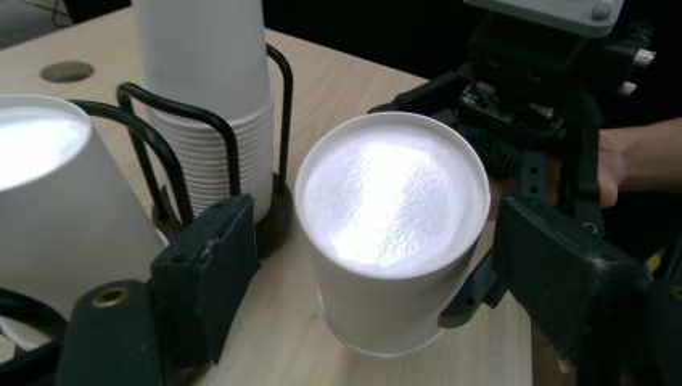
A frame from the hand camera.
Say whether the cup at pixel (394, 234) is located less than 5 inches from the camera that shot this.
(A) Yes
(B) No
Answer: A
Say whether the surface at (55, 79) is located less than 10 inches from the camera that shot this.
(A) Yes
(B) No
Answer: B
Say whether the surface at (291, 298) is located less than 5 inches from the camera that shot this.
(A) No
(B) Yes
Answer: A
Say whether the surface at (171, 353) is located less than 5 inches from the camera that shot this.
(A) Yes
(B) No
Answer: A
Say whether the surface at (131, 69) is located less than 40 inches from the camera that shot this.
(A) No
(B) Yes
Answer: B
Say whether the surface at (285, 219) is located less than 7.9 inches from the camera that shot this.
(A) Yes
(B) No
Answer: B
Can you tell me whether the surface at (118, 254) or the surface at (592, 309) is closer to the camera?
(A) the surface at (592, 309)
(B) the surface at (118, 254)
Answer: A
Distance, the surface at (291, 298) to the cup at pixel (394, 234)?
(A) 11 inches
(B) 7 inches
(C) 4 inches
Answer: B
